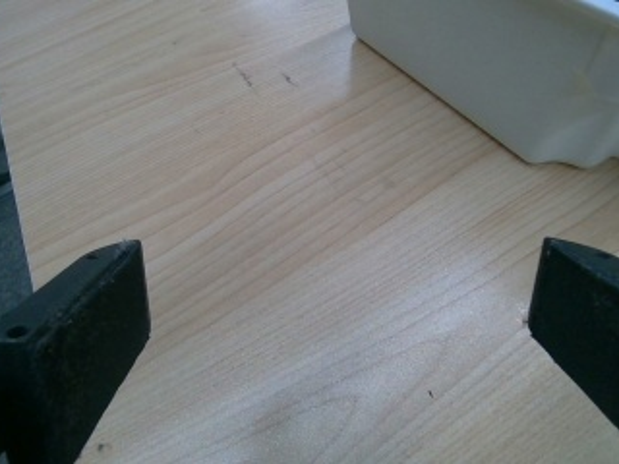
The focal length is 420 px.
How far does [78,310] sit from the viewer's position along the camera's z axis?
67mm

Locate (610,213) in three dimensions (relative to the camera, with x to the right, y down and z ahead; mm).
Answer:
(123, -8, 176)

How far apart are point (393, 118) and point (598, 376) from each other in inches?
6.54

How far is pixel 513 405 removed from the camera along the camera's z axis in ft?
0.46

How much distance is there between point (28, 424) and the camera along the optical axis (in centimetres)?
5.8

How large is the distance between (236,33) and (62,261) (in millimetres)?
190

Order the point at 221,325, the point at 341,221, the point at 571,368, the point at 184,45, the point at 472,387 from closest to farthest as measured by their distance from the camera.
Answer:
the point at 571,368 → the point at 472,387 → the point at 221,325 → the point at 341,221 → the point at 184,45

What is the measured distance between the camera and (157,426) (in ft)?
0.49

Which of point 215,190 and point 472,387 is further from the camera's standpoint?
point 215,190

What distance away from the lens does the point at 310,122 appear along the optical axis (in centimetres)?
22.9

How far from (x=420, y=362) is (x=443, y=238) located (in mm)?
54

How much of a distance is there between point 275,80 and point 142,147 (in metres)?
0.09

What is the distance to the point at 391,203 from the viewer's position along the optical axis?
7.57 inches

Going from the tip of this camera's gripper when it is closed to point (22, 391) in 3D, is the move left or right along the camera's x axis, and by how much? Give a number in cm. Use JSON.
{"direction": "left", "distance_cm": 4.5}

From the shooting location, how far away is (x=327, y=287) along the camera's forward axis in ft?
0.57

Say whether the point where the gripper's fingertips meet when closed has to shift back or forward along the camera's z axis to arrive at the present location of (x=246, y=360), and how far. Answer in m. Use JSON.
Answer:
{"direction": "forward", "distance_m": 0.046}

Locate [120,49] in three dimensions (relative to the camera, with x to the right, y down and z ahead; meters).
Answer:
(-0.137, -0.133, 0.297)

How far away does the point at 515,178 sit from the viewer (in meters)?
0.19

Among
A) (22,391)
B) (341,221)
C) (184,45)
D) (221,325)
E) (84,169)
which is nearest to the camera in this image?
(22,391)

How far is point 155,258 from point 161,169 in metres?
0.06

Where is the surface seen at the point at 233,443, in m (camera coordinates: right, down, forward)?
(-0.027, 0.074, 0.144)

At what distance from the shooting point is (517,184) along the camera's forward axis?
19.0cm

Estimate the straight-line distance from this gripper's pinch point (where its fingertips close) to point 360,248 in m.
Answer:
0.07

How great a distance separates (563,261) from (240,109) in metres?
0.20

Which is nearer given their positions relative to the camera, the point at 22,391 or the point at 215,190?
the point at 22,391

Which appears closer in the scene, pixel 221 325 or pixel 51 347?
pixel 51 347

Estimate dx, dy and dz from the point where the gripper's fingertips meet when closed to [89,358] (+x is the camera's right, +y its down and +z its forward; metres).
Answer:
(-0.042, 0.014, -0.044)
